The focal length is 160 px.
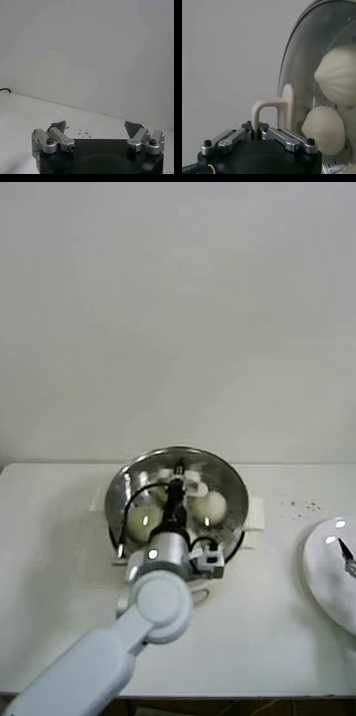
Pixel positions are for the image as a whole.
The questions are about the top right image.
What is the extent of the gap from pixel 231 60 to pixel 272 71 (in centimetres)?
12.9

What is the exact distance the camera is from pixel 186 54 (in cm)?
44.3

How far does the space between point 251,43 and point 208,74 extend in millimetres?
163

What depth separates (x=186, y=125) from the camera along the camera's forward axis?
1.485ft

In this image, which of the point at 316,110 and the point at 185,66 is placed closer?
the point at 316,110

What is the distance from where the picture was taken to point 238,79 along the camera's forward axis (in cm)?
47.5

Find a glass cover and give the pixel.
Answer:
(301, 52)

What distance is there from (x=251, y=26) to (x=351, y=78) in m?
0.361

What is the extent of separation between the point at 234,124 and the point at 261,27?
0.309 m

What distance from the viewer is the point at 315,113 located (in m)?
0.265

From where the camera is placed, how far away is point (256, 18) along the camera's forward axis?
474 millimetres

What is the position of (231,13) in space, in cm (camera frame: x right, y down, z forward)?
(-11.5, -22.2, 45.8)

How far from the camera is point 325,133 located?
0.246 m

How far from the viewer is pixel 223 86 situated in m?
0.467

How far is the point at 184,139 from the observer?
45.3cm

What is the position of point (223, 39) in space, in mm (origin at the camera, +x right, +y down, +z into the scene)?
(-138, -142, 459)

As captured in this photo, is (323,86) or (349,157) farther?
(349,157)

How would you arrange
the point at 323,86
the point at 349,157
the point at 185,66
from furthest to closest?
the point at 185,66 → the point at 349,157 → the point at 323,86
